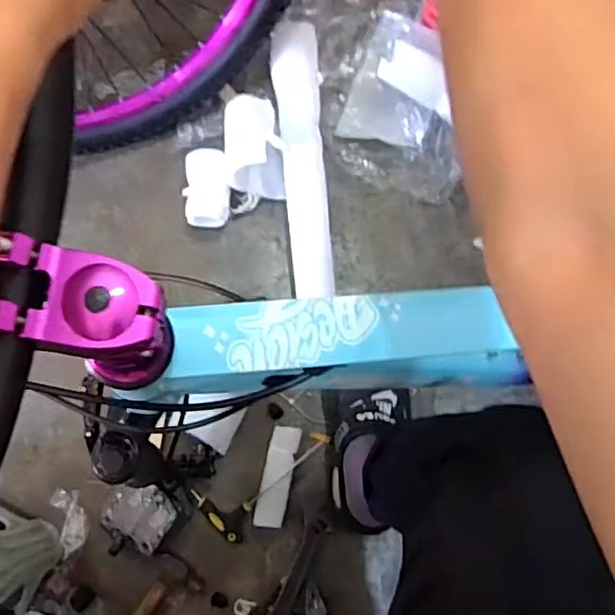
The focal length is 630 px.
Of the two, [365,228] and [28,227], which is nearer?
[28,227]

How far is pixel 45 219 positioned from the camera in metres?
0.272

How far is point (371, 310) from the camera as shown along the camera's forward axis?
398 mm

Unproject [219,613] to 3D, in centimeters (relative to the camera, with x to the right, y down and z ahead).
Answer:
(-12.6, 44.6, 86.1)

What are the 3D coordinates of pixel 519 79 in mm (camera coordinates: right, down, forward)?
(78, -84, 281)

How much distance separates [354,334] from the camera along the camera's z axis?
0.389 metres

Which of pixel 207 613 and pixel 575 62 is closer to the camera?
pixel 575 62

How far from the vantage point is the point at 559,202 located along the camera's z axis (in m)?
0.271

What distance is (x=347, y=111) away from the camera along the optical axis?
1036mm

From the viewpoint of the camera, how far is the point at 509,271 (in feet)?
0.923

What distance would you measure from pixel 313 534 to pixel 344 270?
39.7 centimetres

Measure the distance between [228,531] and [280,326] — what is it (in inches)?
23.63

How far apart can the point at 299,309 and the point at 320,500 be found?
594 mm

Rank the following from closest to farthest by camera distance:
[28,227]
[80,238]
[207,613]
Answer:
1. [28,227]
2. [207,613]
3. [80,238]

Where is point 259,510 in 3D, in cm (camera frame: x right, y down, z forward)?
(-7.0, 29.6, 89.0)

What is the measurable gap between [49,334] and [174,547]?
71.1cm

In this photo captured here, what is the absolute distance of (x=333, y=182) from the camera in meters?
1.035

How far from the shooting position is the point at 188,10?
1.059m

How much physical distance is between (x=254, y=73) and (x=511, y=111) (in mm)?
799

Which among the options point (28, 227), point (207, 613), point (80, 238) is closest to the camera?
point (28, 227)

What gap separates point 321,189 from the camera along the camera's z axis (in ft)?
3.180

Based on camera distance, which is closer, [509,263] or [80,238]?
[509,263]

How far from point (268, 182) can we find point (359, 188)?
13.9 cm
